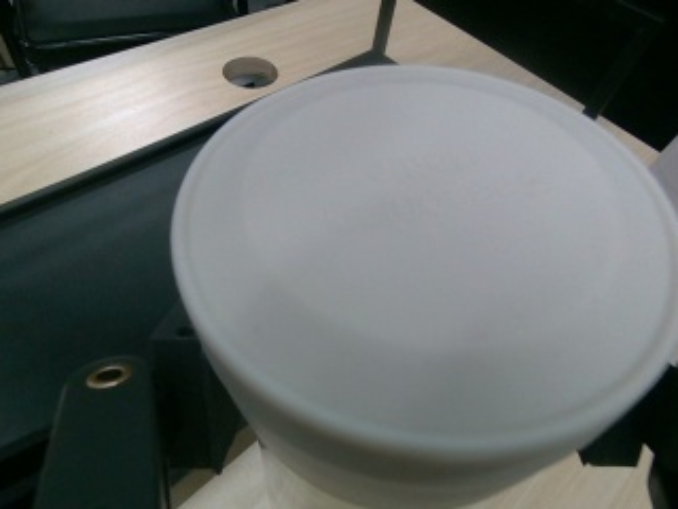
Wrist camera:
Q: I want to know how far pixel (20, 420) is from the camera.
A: 20.9 centimeters from the camera.
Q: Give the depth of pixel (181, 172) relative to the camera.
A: 31.2 centimeters, roughly.
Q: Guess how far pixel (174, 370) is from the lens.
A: That's 8.4 centimeters.
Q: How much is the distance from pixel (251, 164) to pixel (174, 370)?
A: roughly 4.0 centimeters
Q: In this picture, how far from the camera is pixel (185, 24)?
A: 86.9 centimeters from the camera.
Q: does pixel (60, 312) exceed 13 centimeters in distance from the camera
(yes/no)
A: Yes
